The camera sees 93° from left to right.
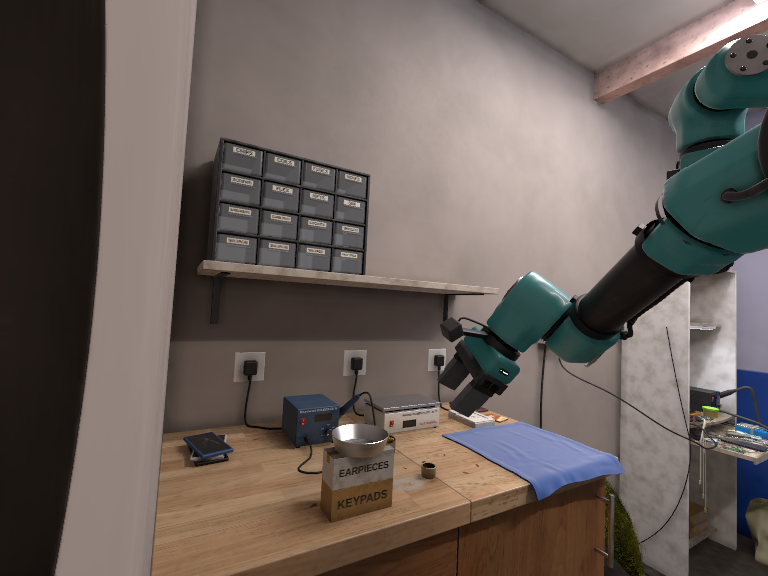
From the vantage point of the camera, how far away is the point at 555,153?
5.719 ft

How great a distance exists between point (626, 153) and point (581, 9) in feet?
2.880

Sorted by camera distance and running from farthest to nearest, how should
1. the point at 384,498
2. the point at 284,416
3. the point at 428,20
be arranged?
1. the point at 428,20
2. the point at 284,416
3. the point at 384,498

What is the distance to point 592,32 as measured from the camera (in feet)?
5.370

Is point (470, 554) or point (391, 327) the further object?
point (391, 327)

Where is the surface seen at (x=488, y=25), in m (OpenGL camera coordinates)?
(0.442, 1.109, -1.534)

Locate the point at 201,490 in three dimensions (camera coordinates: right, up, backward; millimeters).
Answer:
(-331, -367, -658)

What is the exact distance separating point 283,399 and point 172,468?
0.295 m

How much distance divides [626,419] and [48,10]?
2449 mm

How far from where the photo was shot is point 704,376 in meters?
2.123

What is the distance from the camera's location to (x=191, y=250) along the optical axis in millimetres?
961

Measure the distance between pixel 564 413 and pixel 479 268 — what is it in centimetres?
86.9

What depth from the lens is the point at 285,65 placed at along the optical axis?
109.7 cm

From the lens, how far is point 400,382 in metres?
1.279

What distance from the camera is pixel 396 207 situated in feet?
4.217

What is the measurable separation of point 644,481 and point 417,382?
4.793ft

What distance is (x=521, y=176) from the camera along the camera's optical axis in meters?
1.618

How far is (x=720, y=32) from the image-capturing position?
1.468 metres

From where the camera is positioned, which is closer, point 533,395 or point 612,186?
point 533,395

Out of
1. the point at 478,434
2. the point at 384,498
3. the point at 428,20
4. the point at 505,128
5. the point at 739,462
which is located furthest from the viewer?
the point at 739,462

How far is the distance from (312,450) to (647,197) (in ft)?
7.804

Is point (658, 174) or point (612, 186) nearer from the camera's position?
point (612, 186)

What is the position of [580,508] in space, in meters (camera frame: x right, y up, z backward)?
(0.477, -0.535, -0.880)
